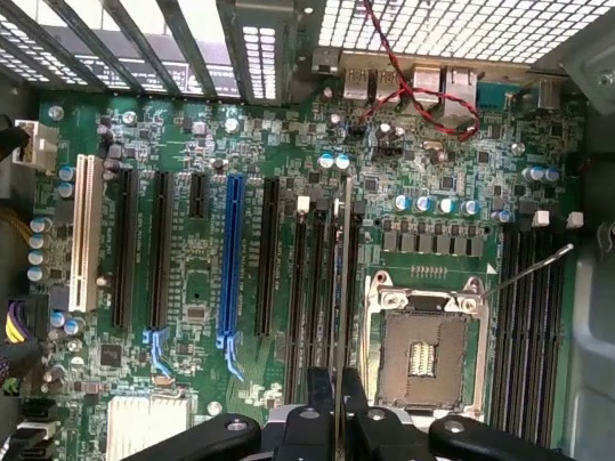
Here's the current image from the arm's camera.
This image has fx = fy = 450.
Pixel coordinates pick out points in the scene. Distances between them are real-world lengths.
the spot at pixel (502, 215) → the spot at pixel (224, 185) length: 0.163 metres
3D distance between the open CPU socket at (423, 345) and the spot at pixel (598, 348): 0.097 metres
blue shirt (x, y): can't see any blue shirt
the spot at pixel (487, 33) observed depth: 0.207 metres
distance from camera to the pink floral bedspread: not in view
